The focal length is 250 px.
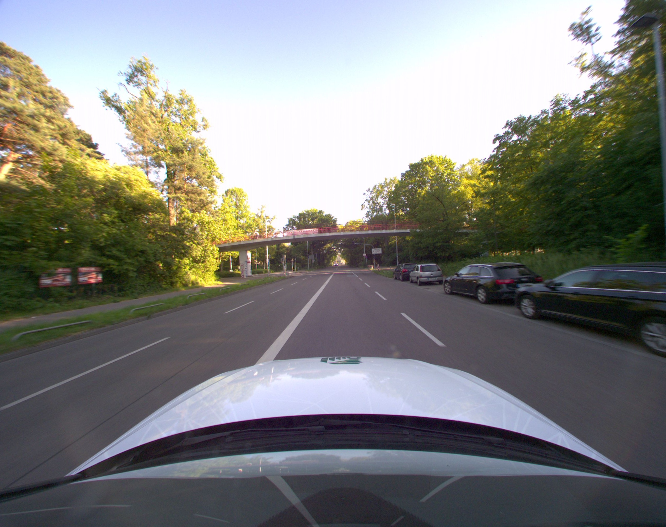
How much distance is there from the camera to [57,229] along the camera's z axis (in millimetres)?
12615

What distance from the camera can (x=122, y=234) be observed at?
47.1 feet

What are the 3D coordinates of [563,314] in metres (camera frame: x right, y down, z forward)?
(5.19, 1.18, 5.71)

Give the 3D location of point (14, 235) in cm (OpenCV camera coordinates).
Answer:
(-1496, -120, 1152)

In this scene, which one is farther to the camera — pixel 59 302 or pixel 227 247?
pixel 227 247

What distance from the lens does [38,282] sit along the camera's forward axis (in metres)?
11.2

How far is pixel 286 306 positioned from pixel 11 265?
12.9 meters

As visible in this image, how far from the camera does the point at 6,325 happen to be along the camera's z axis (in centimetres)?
807

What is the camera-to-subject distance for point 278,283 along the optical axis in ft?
79.2

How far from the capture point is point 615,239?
8.73m

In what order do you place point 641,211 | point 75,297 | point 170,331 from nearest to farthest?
point 170,331
point 641,211
point 75,297

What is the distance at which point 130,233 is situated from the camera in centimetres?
1458

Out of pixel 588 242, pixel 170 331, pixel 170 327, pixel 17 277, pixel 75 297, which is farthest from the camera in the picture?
pixel 75 297

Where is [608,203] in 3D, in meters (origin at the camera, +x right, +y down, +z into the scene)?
(10.92, -2.32, 10.05)

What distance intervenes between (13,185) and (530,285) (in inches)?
952

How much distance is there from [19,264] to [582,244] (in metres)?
24.9

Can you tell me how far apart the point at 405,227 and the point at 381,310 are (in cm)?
3665

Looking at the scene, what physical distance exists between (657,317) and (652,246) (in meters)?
8.01

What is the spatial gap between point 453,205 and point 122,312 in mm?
26648

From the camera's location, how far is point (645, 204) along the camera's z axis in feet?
27.1

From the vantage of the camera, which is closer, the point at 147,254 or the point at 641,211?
the point at 641,211

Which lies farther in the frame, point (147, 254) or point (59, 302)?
point (147, 254)

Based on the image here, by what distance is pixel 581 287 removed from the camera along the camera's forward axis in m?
5.36
